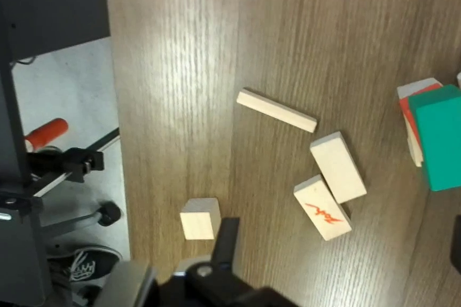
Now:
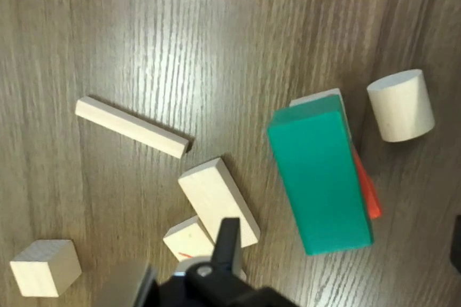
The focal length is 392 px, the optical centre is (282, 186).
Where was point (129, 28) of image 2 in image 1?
[279, 39]
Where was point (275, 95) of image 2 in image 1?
[385, 84]
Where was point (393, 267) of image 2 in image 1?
out of view
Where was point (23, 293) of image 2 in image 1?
[187, 237]
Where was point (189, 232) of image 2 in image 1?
[314, 187]
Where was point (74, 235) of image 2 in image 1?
[219, 194]
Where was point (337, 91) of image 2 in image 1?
[434, 80]
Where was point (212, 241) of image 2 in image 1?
[329, 194]
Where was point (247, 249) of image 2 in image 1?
[353, 200]
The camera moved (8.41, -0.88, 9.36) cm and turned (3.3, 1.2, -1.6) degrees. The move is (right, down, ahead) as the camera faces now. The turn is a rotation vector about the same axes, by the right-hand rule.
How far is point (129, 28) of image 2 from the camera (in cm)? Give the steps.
Same point in image 1: (279, 39)
Lens distortion: small
Corrected for the turn = (279, 39) rotated by (-3.3, -1.2, 1.6) degrees = (275, 64)
Parallax in x = 275 - 129 = 146 px
Pixels from centre = 275 - 282 = -7 px
Depth = (focal length · move right - pixels from centre · move ahead) / parallax = (392 · 8.41 - (-7) · 9.36) / 146 = (3296.72 - (-65.52)) / 146 = 3362.24 / 146 = 23.0 cm
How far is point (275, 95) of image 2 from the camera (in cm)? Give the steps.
Same point in image 1: (385, 84)
Lens distortion: small
Corrected for the turn = (385, 84) rotated by (-3.3, -1.2, 1.6) degrees = (377, 111)
Parallax in x = 377 - 275 = 102 px
Pixels from centre = 377 - 282 = 95 px
Depth = (focal length · move right - pixels from centre · move ahead) / parallax = (392 · 8.41 - 95 · 9.36) / 102 = (3296.72 - 889.2) / 102 = 2407.52 / 102 = 23.6 cm
